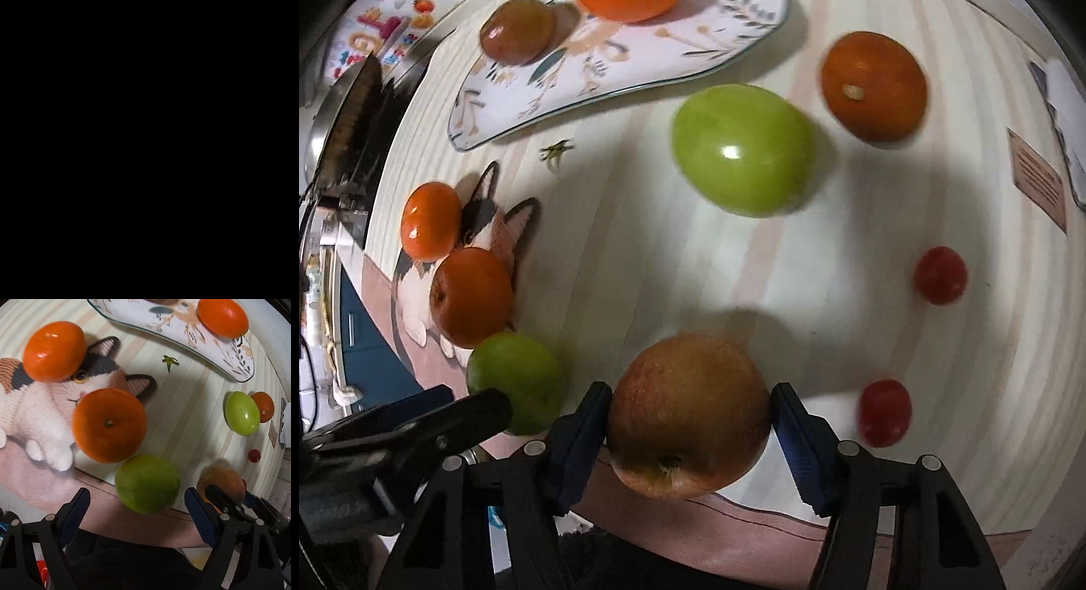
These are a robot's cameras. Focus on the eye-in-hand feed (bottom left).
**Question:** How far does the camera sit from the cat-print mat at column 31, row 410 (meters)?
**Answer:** Roughly 0.104 m.

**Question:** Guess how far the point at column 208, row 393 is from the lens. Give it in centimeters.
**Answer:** Roughly 16.0 cm.

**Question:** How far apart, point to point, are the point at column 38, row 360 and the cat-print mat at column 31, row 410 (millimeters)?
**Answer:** Roughly 61 mm.

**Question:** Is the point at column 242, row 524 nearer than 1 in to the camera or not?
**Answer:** No.

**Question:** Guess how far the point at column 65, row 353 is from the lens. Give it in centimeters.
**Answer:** Roughly 7.6 cm.

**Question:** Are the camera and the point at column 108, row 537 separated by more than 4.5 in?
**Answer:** Yes.

